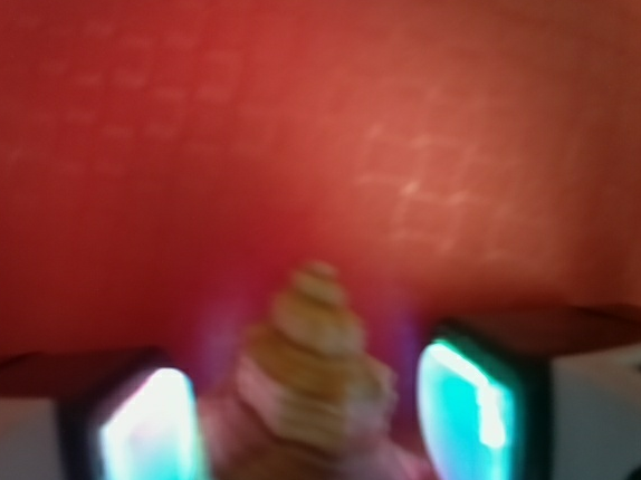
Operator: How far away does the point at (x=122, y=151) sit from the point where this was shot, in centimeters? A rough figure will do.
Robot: I'd say 7 cm.
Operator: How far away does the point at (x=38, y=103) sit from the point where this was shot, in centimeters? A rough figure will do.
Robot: I'd say 7 cm.
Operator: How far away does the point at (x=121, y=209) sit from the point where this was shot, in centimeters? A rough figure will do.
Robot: I'd say 7 cm.
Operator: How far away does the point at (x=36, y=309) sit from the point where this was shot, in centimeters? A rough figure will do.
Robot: I'd say 8 cm.
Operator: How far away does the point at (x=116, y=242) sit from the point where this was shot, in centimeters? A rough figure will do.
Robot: I'd say 7 cm.
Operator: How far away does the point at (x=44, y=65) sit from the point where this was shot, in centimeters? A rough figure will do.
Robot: I'd say 7 cm.
